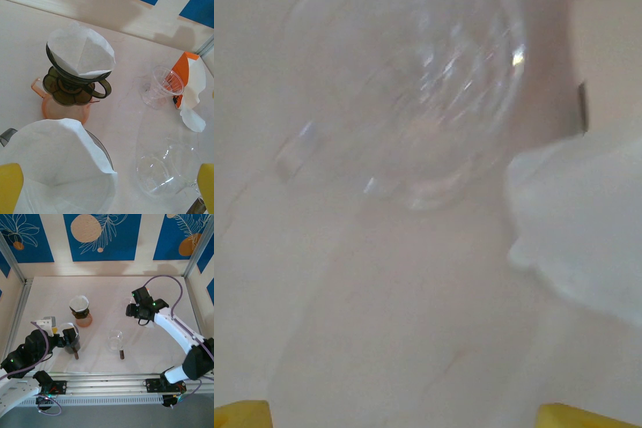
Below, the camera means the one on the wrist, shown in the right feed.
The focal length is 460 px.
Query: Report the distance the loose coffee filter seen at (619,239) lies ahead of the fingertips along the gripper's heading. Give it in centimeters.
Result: 15.1
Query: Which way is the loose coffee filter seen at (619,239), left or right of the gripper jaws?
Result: right
